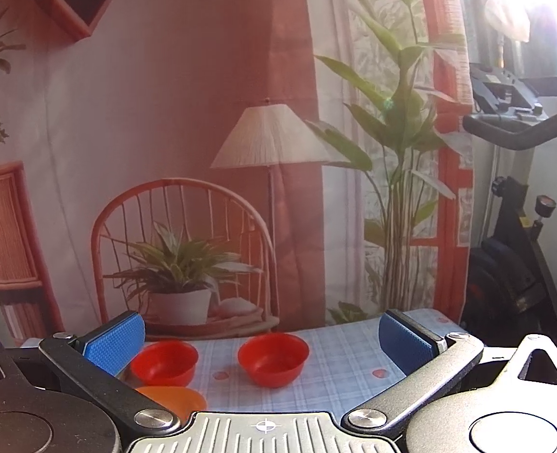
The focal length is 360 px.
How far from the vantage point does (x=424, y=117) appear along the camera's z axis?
0.758m

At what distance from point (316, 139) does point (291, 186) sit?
11.5cm

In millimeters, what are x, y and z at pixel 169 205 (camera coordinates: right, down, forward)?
(-230, -45, 746)

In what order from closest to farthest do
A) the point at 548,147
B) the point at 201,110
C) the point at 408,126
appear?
1. the point at 201,110
2. the point at 408,126
3. the point at 548,147

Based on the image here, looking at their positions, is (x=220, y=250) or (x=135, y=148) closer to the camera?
(x=135, y=148)

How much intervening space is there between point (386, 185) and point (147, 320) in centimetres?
64.6

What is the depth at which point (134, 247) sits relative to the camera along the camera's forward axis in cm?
76.1

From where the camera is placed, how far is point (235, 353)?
0.669 meters

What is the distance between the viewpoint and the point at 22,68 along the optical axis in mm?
617

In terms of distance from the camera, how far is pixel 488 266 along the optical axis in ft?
2.979

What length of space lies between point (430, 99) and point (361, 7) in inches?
10.17

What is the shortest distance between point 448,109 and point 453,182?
17.5 centimetres

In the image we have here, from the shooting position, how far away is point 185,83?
0.681 meters

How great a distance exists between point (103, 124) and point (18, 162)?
240 mm

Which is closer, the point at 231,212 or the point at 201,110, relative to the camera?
the point at 201,110

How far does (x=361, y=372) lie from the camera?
0.580 metres

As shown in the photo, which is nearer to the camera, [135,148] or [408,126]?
[135,148]

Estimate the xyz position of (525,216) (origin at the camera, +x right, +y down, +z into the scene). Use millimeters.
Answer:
(645, -27, 786)

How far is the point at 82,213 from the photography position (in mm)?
726

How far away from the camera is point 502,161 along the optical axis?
2.927 feet

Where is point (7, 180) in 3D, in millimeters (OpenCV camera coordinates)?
(-633, -110, 675)

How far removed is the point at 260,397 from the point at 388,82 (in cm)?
67.7

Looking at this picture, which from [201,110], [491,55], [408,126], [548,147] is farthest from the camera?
[491,55]
